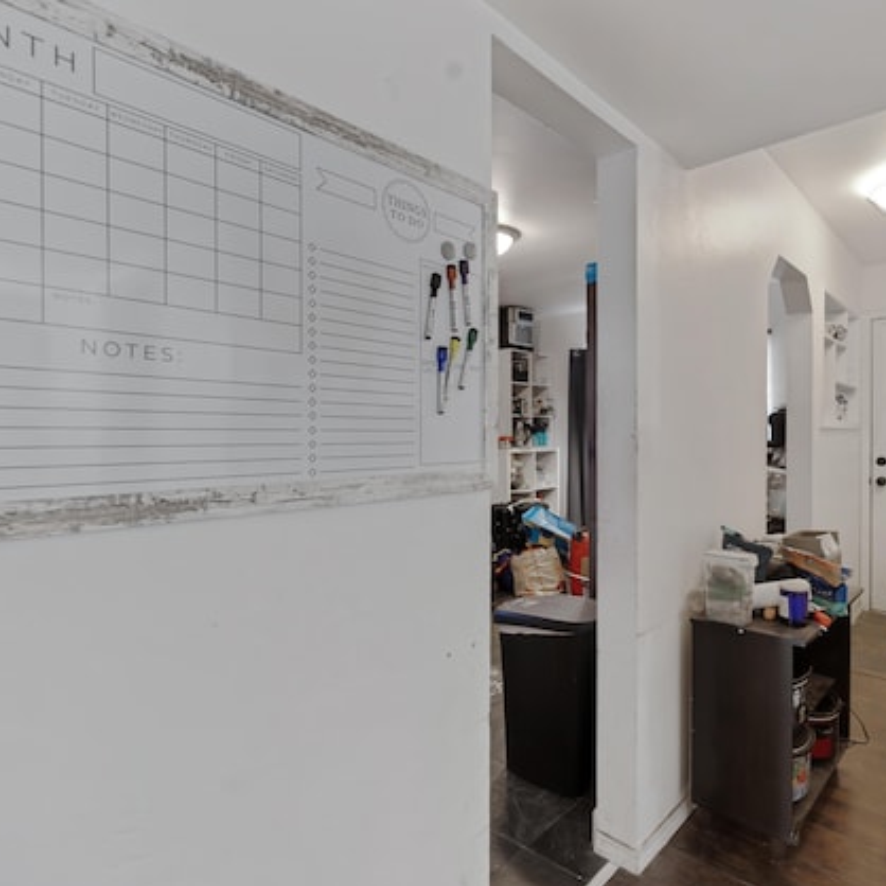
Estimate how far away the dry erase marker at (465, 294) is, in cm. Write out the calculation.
Opposite edges: (463, 256), (468, 331)
True size across the view ≈ 14.5 cm
Size in pixels = √((468 − 463)² + (331 − 256)²) = 75 px
Focal length ≈ 610 px
Distance = focal length × true size ÷ size in pixels = 610 × 14.5 ÷ 75 = 117.9 cm
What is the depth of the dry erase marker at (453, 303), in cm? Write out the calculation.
Opposite edges: (451, 263), (455, 335)
True size across the view ≈ 13.7 cm
Size in pixels = √((455 − 451)² + (335 − 263)²) = 72 px
Distance = focal length × true size ÷ size in pixels = 610 × 13.7 ÷ 72 = 116.1 cm
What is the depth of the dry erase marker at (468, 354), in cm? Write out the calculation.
Opposite edges: (473, 326), (462, 390)
True size across the view ≈ 12.6 cm
Size in pixels = √((473 − 462)² + (390 − 326)²) = 65 px
Distance = focal length × true size ÷ size in pixels = 610 × 12.6 ÷ 65 = 118.2 cm
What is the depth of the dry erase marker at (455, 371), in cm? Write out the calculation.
Opposite edges: (454, 337), (447, 404)
True size across the view ≈ 12.8 cm
Size in pixels = √((454 − 447)² + (404 − 337)²) = 67 px
Distance = focal length × true size ÷ size in pixels = 610 × 12.8 ÷ 67 = 116.5 cm
